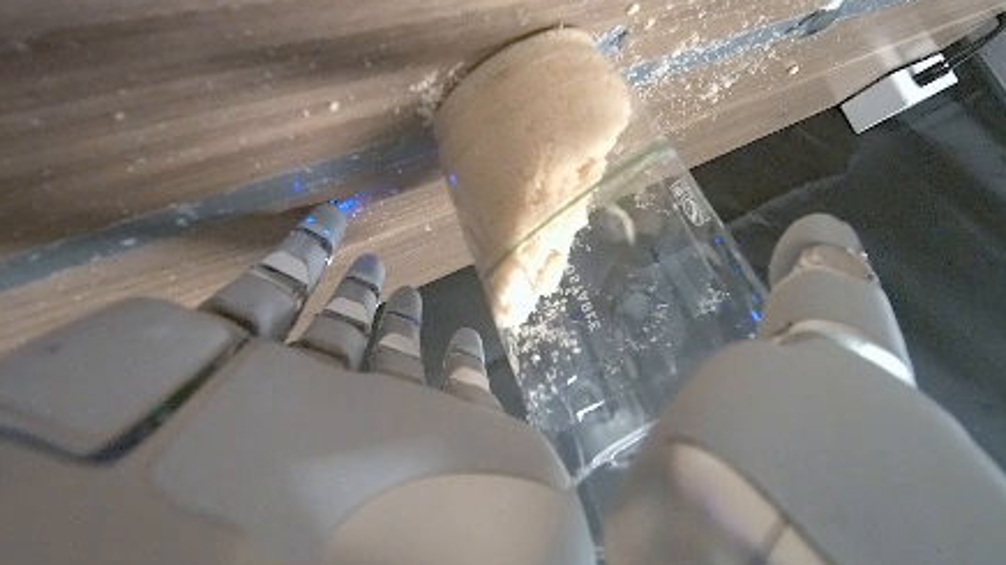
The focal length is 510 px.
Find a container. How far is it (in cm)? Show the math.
Pixel: (624, 287)
Edges: (489, 303), (690, 175)
Size in pixels = sqrt((690 - 489)**2 + (303 - 175)**2) = 238 px
Real size ~ 7.1 cm
Depth = focal length * real size / size in pixels = 510 * 7.1 / 238 = 15.2 cm
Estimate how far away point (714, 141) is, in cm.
46.2
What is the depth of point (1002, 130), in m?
0.799
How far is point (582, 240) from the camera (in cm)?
14.8
